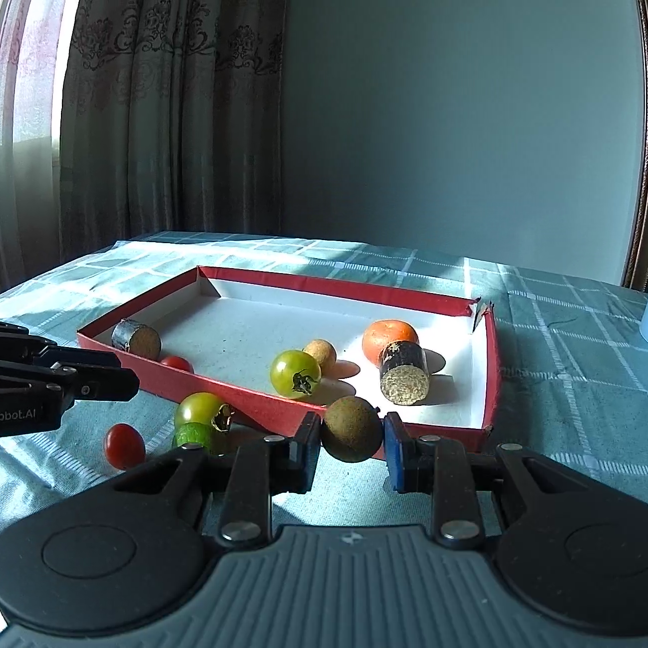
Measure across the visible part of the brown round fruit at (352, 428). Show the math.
Real size ≈ 2.5 cm
Edges: (352, 396), (352, 463)
Apparent size = 463 − 396 = 67 px
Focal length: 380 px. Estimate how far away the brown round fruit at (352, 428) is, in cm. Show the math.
Depth = focal length × real size / apparent size = 380 × 2.5 / 67 = 14.2 cm
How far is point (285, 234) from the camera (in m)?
1.420
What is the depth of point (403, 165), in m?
1.097
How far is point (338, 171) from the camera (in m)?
1.220
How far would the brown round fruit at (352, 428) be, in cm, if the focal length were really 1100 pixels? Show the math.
Depth = focal length × real size / apparent size = 1100 × 2.5 / 67 = 41.0 cm
